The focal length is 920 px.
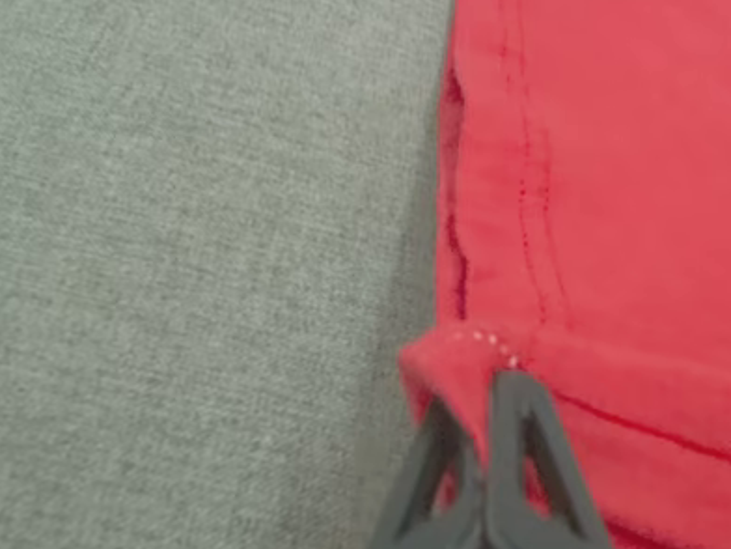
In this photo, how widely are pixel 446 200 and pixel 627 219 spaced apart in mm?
36

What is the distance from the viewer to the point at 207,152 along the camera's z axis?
0.175 meters

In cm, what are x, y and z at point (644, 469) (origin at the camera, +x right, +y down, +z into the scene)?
(3.6, 2.5, 11.3)

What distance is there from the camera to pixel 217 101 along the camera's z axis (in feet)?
0.607

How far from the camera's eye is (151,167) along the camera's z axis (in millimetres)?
170

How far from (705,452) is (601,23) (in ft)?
0.485

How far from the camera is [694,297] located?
0.162 m

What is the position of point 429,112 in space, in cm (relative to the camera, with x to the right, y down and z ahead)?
(1.4, -3.5, 19.8)

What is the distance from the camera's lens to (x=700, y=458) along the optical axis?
115mm

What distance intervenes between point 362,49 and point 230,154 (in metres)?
0.048

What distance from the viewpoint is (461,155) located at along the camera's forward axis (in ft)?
0.584

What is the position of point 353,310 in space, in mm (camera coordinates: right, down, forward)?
(-2, 6, 158)

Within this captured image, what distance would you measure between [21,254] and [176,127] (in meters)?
0.040

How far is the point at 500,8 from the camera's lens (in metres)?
0.226

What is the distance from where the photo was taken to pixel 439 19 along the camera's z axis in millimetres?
224

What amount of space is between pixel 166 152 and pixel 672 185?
0.101 metres

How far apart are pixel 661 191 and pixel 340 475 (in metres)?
0.092

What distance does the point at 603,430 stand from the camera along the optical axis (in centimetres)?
11.4
